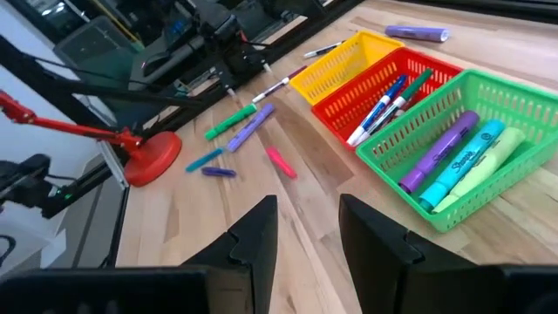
how far apart the spot at <512, 177> and the green basket at <453, 166>
No need to be exact. 5 centimeters.
Give me the depth of the spot at <521, 17>. No need to be exact. 39 centimeters.
Camera-to-spot at <90, 227> range? No need to be exact. 248 centimeters.
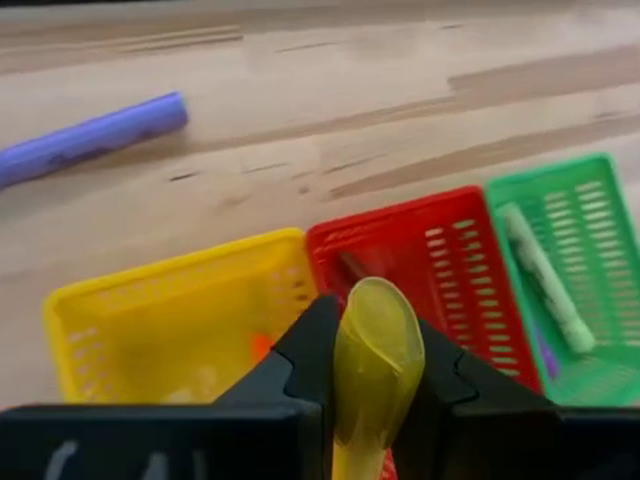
how far apart the purple marker at <60, 144> and the yellow marker at <375, 350>
No need to be exact. 21 centimeters.
Give me the depth of the purple marker at <60, 144>. No need to be exact. 21 centimeters.
Camera-to-yellow marker at <375, 350> range? No need to be exact. 7 centimeters.
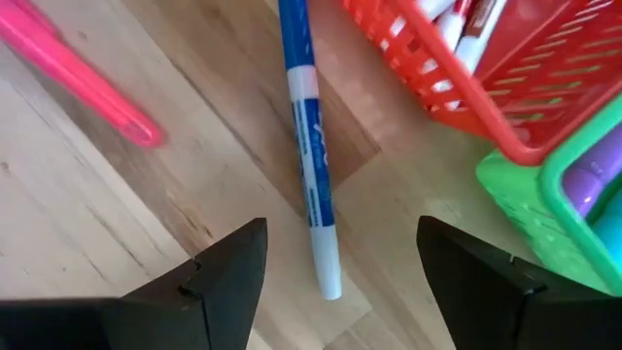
how far apart the pink marker at <79, 72> and the blue marker at <310, 166>
No need to be exact. 9 centimeters.
Give me the depth of the spot at <421, 165>. No need to be exact. 13 centimeters.
Camera-to-spot at <595, 251> range? No need to be exact. 7 centimeters.
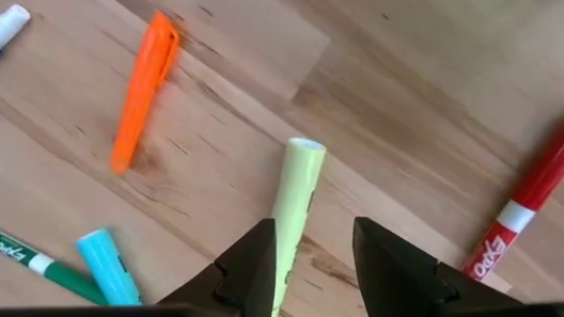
how far apart the red marker at <537, 191> and the orange marker at <143, 89>
No need to be exact. 19 centimeters.
Give me the depth of the light green marker at <293, 210>. No need to be exact. 17 centimeters.
Camera-to-orange marker at <143, 89> range? No need to be exact. 18 centimeters.
